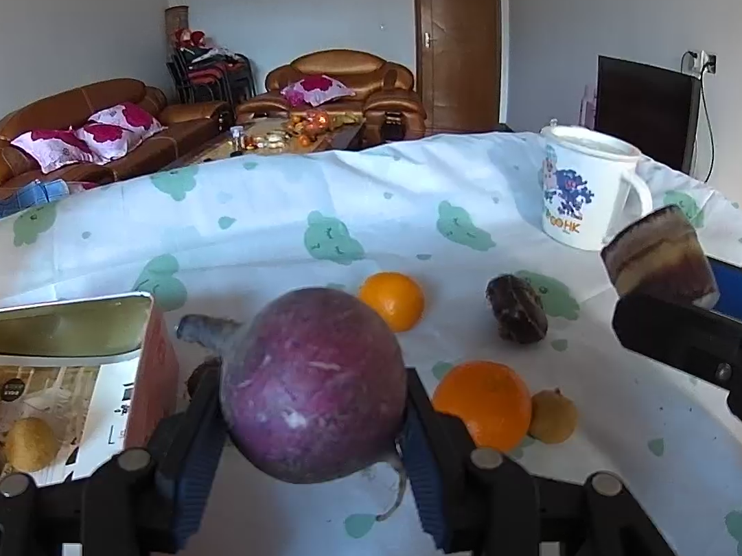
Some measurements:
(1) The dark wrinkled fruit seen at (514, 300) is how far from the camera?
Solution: ~21.8 centimetres
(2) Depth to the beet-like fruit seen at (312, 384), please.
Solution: ~8.2 centimetres
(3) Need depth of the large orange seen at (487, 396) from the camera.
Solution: ~15.9 centimetres
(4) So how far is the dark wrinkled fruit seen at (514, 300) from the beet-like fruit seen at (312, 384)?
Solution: ~17.8 centimetres
